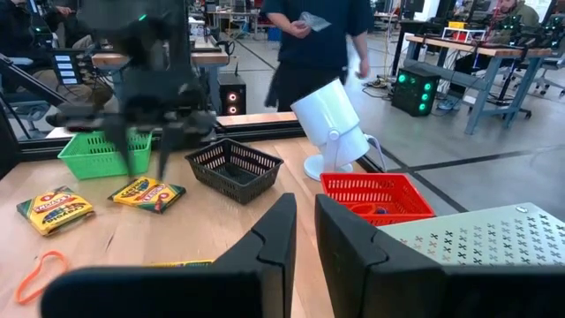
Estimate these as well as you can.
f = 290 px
less depth (point <485, 162> vs point <424, 238>):
point <424, 238>
point <494, 50> camera range:
103.9 inches
camera distance difference point <479, 43> vs point <77, 151>:
89.6 inches
